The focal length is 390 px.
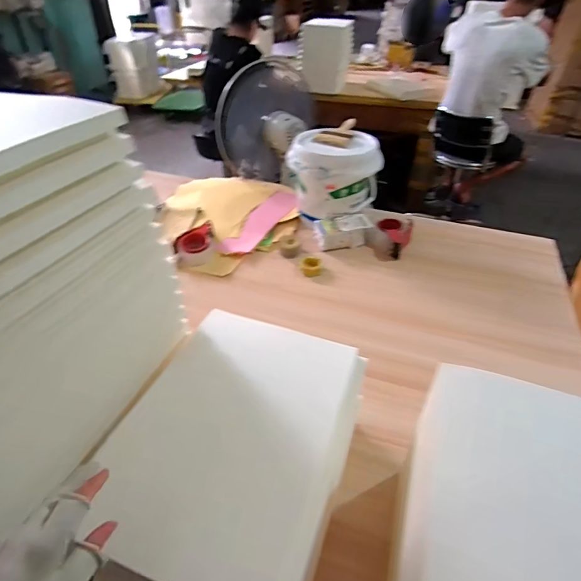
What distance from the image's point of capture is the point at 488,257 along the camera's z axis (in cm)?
103.8

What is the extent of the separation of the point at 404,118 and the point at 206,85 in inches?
47.94

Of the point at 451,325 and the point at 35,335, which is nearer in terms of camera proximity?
the point at 35,335

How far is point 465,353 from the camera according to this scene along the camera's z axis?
102.2cm

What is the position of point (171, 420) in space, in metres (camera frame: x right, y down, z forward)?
(-0.161, 0.175, 0.522)

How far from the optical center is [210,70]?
218.7 cm

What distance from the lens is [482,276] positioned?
3.382ft

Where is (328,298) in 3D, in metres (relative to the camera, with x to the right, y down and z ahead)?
(0.114, 0.025, 1.155)

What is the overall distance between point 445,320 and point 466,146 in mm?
1530

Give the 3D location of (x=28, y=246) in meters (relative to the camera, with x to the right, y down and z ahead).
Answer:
(-0.268, -0.045, 0.398)

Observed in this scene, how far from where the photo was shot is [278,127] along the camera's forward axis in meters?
1.359

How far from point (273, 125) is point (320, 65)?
128.2 cm

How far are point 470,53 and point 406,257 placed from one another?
1438mm

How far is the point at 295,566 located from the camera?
0.411 meters

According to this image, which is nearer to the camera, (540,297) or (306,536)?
(306,536)

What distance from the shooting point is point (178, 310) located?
647 millimetres

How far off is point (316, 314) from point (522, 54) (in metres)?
1.688

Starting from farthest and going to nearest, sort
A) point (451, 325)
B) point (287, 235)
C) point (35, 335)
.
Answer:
point (287, 235)
point (451, 325)
point (35, 335)

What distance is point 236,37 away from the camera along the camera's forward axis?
2.213 metres

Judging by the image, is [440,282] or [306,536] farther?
[440,282]

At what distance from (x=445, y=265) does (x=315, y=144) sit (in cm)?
50.7

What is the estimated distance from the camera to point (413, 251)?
1.121 meters

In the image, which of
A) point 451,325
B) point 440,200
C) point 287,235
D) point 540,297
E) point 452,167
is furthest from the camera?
point 440,200
